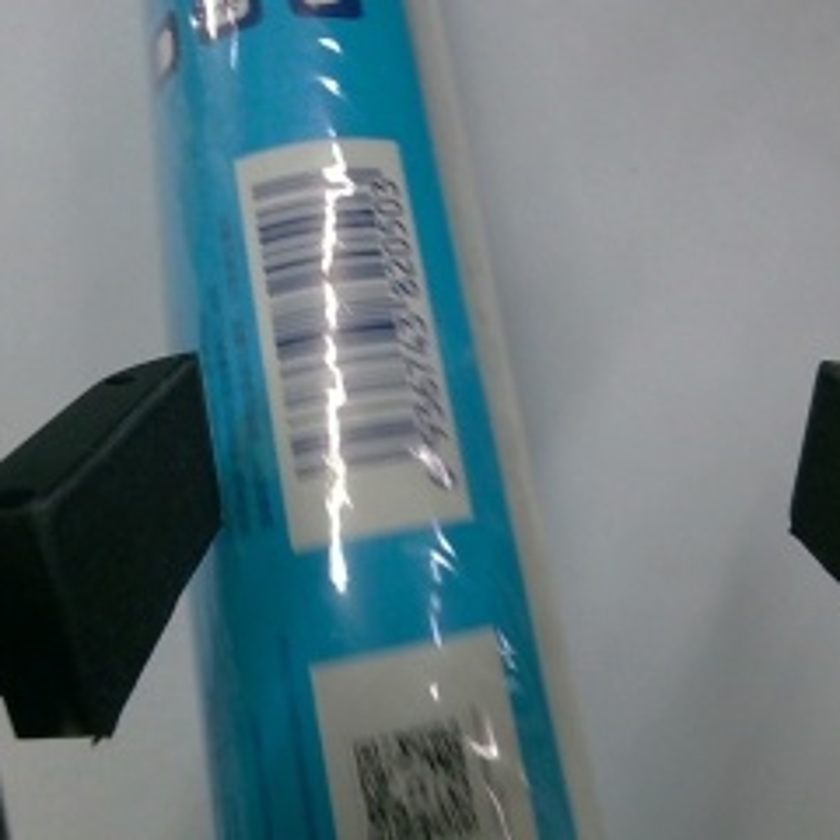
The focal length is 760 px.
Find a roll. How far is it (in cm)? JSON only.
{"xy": [327, 225], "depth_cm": 11.1}
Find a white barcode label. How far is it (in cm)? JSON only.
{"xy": [348, 344], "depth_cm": 10.7}
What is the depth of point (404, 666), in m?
0.099
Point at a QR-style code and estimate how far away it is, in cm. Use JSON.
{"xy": [421, 771], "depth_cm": 9.7}
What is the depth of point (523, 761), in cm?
10.1
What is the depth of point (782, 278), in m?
0.174
